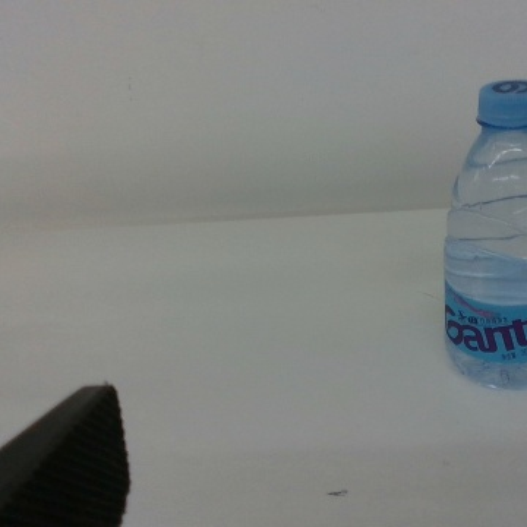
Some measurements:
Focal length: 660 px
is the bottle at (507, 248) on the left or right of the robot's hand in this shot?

right

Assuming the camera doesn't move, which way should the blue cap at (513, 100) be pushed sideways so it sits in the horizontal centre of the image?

left

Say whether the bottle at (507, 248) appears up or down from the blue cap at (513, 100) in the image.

down

